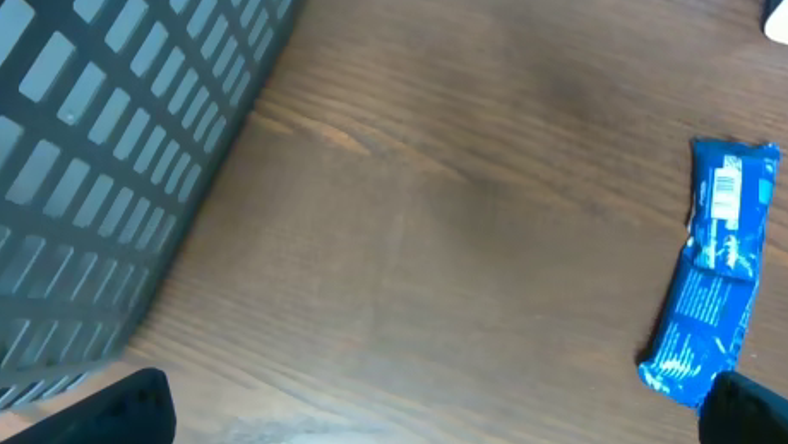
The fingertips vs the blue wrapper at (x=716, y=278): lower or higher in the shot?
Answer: Lower
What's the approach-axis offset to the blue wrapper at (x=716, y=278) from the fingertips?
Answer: 24.5 centimetres
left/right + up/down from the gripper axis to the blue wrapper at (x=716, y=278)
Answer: Right 19.2 centimetres, down 13.8 centimetres
